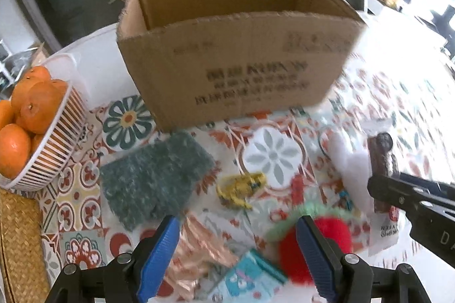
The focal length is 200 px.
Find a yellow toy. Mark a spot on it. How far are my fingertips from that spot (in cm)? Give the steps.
Where the fingertips would meet: at (237, 219), depth: about 13.1 cm
Yellow toy: at (233, 189), depth: about 21.3 cm
Forward = object depth - fingertip depth = 21.3 - 13.1 = 8.2 cm
Right of the fingertips: about -0.4 cm
Down from the fingertips: about -1.0 cm
Distance = sqrt(forward^2 + right^2 + down^2) = sqrt(8.2^2 + (-0.4)^2 + (-1.0)^2) = 8.3 cm
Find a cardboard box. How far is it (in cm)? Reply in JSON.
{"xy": [218, 46], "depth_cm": 14.3}
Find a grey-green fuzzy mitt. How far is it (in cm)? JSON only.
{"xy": [150, 183], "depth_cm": 20.2}
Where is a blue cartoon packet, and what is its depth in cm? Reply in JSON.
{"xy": [248, 286], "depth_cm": 17.4}
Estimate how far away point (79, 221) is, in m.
0.21
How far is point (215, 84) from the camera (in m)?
0.19
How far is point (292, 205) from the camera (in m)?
0.23
